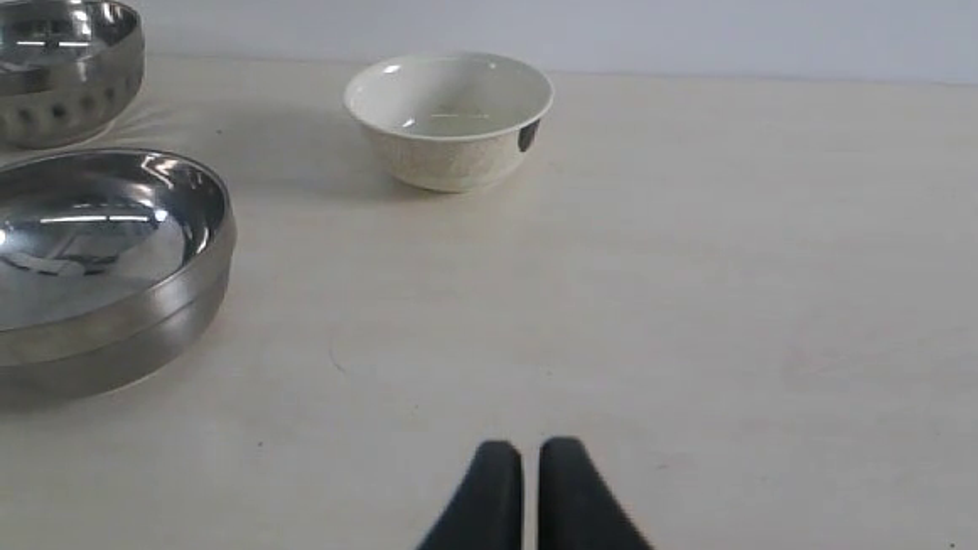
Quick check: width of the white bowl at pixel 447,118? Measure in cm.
10.3 cm
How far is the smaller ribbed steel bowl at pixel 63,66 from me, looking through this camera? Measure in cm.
50.6 cm
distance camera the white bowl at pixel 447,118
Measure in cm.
56.0 cm
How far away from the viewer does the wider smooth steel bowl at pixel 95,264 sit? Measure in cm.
40.6 cm
